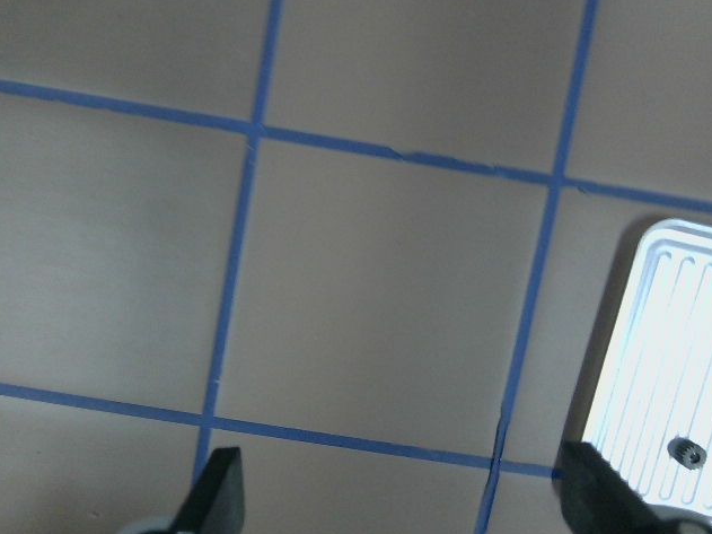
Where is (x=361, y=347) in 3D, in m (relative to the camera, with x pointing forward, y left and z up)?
(0.427, -0.005, -0.065)

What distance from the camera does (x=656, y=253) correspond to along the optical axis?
0.416 meters

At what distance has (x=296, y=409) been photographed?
43.3cm

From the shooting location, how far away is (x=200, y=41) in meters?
0.403

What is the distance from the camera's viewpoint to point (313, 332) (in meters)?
0.426

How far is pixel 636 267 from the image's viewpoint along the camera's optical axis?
41.4cm

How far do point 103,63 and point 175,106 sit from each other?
2.51 inches

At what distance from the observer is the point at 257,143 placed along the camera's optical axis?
0.410 metres

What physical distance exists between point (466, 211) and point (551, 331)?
0.120 m

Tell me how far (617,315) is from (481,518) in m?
0.204

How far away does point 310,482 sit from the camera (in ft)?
1.442

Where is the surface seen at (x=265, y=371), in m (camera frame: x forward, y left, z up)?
(0.430, 0.074, -0.086)

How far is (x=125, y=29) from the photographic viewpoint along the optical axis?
402 mm

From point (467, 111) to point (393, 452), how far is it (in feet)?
0.926

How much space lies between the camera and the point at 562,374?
42.8 centimetres

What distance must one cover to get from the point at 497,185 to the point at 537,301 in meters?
0.099

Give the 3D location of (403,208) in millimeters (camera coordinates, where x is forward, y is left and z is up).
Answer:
(415, -38, 46)

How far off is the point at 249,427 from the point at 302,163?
22.0 centimetres
